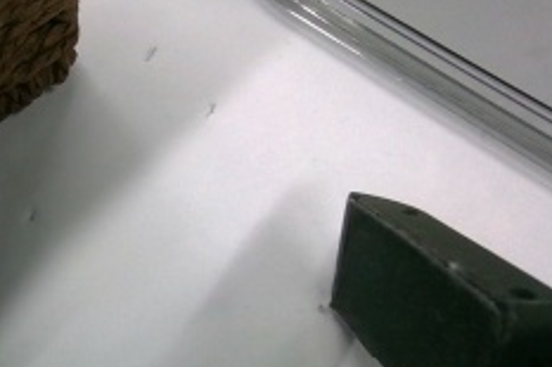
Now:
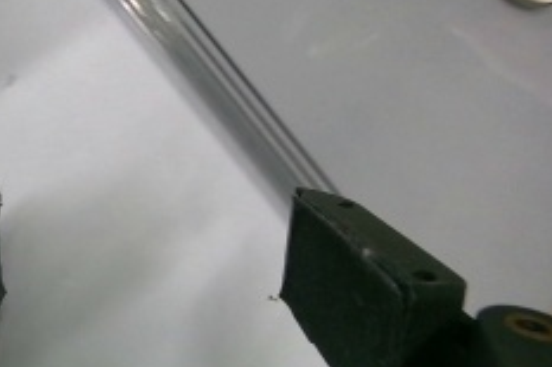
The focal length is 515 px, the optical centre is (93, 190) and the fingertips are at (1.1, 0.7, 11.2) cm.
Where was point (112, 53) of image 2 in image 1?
[305, 67]
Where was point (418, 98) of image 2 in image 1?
out of view
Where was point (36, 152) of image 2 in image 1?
[256, 170]
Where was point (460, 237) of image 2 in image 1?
out of view
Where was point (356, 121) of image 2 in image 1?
out of view
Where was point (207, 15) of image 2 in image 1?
[404, 12]
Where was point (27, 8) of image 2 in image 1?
[209, 43]
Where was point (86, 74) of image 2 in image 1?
[286, 89]
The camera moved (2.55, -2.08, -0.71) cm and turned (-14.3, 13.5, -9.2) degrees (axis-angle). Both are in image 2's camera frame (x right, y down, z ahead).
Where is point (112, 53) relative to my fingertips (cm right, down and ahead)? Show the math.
Same point in image 1: (305, 67)
Lens distortion: small
Corrected for the turn = (305, 67) rotated by (14.3, -13.5, 9.2) degrees = (212, -38)
Disparity in x = 212 − 112 = 100 px
Pixels from centre = 212 − 93 = 119 px
Depth = (focal length × move right − pixels from centre × move ahead) / disparity = (515 × 2.55 − 119 × (-0.71)) / 100 = (1313.25 − (-84.49)) / 100 = 1397.74 / 100 = 14.0 cm
Right of the camera = (x − centre x) × depth / focal length = (112 − 93) × 14.0 / 515 = 0.5 cm
Down from the camera = (y − centre y) × depth / focal length = (53 − 190) × 14.0 / 515 = -3.7 cm
From the fingertips = (right, down, depth) − fingertips = (0.5, -3.7, 14.0) − (1.1, 0.7, 11.2) = (-0.6, -4.4, 2.8) cm
Would closing now pinch that exact spot? no
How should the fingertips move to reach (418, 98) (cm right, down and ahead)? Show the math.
Same point in image 1: out of view, so can't triangulate
Depth by eye ≈ 16.3 cm
Right of the camera = (x − centre x) × depth / focal length = (418 − 93) × 16.3 / 515 = 10.3 cm
Down from the camera = (y − centre y) × depth / focal length = (98 − 190) × 16.3 / 515 = -2.9 cm
From the fingertips = (right, down, depth) − fingertips = (10.3, -2.9, 16.3) − (1.1, 0.7, 11.2) = (9.2, -3.6, 5.1) cm
Would closing now pinch that exact spot? no
